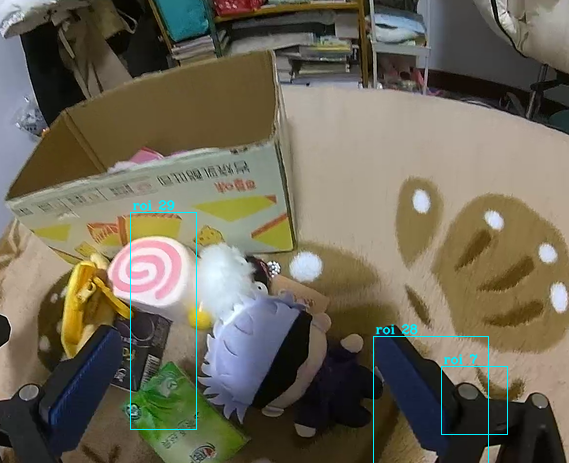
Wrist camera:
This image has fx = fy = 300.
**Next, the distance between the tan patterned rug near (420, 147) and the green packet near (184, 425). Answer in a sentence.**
Measured in 3D, the distance from the tan patterned rug near (420, 147) to the green packet near (184, 425) is 33.6 cm.

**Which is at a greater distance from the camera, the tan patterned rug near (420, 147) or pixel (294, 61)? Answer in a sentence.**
Given the tan patterned rug near (420, 147) and pixel (294, 61), the farther one from the lens is pixel (294, 61).

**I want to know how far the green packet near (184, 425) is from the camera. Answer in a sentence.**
The green packet near (184, 425) appears at a camera distance of 14.9 cm.

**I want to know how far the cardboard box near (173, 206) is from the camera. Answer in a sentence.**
Looking through the camera, the cardboard box near (173, 206) is about 19.0 cm away.

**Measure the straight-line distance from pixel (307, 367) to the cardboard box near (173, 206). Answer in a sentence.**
The distance of pixel (307, 367) from the cardboard box near (173, 206) is about 13.3 cm.

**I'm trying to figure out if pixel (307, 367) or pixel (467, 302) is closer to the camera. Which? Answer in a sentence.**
Of the two, pixel (307, 367) and pixel (467, 302), the one nearest the camera is pixel (307, 367).

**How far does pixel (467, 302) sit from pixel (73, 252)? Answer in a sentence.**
A string stretched from pixel (73, 252) to pixel (467, 302) would measure 35.4 cm.

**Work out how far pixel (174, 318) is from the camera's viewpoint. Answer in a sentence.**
From where the picture was taken, pixel (174, 318) is about 20.9 cm away.

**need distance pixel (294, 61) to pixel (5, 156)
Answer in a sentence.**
The vector from pixel (294, 61) to pixel (5, 156) has a length of 118.9 cm.

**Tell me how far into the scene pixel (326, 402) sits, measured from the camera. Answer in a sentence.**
The estimated depth of pixel (326, 402) from the camera is 15.3 cm.

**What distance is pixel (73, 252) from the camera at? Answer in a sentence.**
Relative to the camera, pixel (73, 252) sits at a depth of 24.0 cm.

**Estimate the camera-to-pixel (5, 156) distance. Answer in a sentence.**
The depth of pixel (5, 156) is 76.9 cm.

